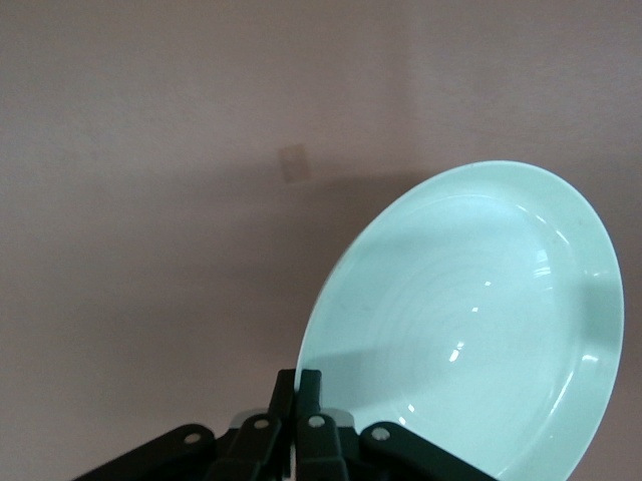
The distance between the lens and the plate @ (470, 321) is 17 cm.
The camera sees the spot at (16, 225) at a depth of 40 cm.
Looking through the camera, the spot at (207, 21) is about 31 cm away.
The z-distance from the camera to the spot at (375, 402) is 16 cm.
